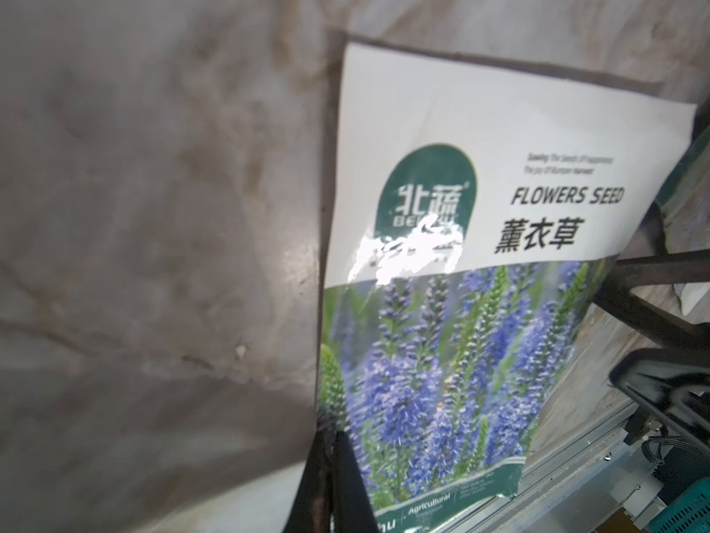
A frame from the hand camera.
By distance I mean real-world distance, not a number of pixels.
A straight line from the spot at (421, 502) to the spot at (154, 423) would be 0.12 meters long.
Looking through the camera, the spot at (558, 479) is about 0.27 meters away.
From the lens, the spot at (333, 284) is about 0.07 meters away.
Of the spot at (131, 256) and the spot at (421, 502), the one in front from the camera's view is the spot at (131, 256).
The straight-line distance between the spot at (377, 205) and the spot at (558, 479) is 0.33 meters.
